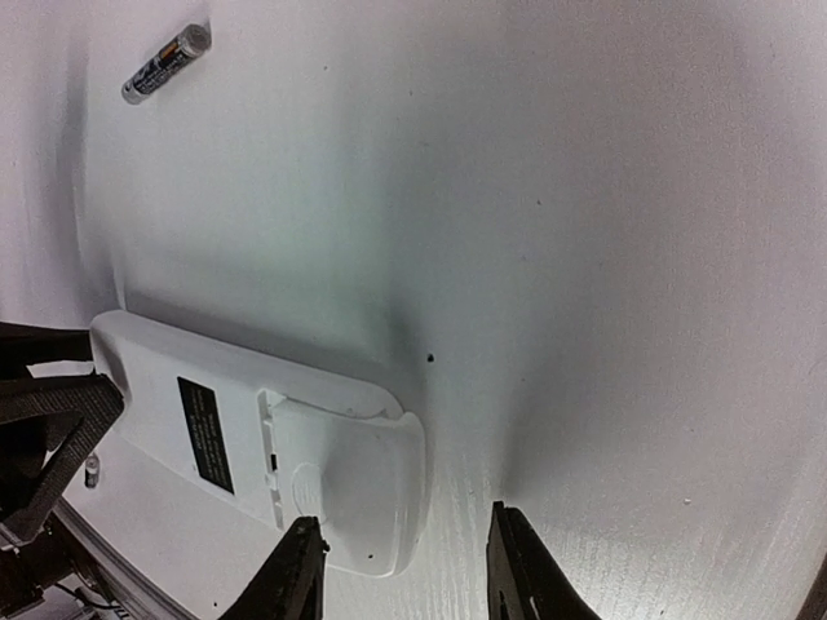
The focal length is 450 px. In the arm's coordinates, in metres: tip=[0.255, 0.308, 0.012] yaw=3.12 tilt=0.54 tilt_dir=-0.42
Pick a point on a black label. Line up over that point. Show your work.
Black label: pixel (197, 397)
Where the gripper would land: (407, 530)
Offset right in the picture ≈ -0.064 m
Offset up in the picture ≈ 0.022 m
Picture right, in the arm's axes = (cos(yaw), sin(yaw)) = (cos(3.12), sin(3.12)) = (-1.000, 0.022)
Picture up, in the arm's axes = (-sin(yaw), cos(yaw)) = (-0.022, -1.000)
Move = offset right * picture right + offset up * picture up = -0.064 * (-1.000, 0.022) + 0.022 * (-0.022, -1.000) = (0.064, -0.023) m
Goal = tip + move = (0.255, 0.308) + (0.064, -0.023) = (0.319, 0.285) m
Length of the move = sqrt(0.064^2 + (-0.023)^2) = 0.068 m
Already lined up (within 0.02 m)? 0.068 >= 0.02, so no
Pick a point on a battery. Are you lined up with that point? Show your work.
Battery: pixel (194, 41)
Where the gripper would land: (407, 530)
Offset right in the picture ≈ -0.073 m
Offset up in the picture ≈ 0.124 m
Picture right, in the arm's axes = (cos(yaw), sin(yaw)) = (cos(3.12), sin(3.12)) = (-1.000, 0.022)
Picture up, in the arm's axes = (-sin(yaw), cos(yaw)) = (-0.022, -1.000)
Move = offset right * picture right + offset up * picture up = -0.073 * (-1.000, 0.022) + 0.124 * (-0.022, -1.000) = (0.070, -0.126) m
Goal = tip + move = (0.255, 0.308) + (0.070, -0.126) = (0.325, 0.182) m
Length of the move = sqrt(0.070^2 + (-0.126)^2) = 0.144 m
Lined up (within 0.02 m)? 0.144 >= 0.02, so no
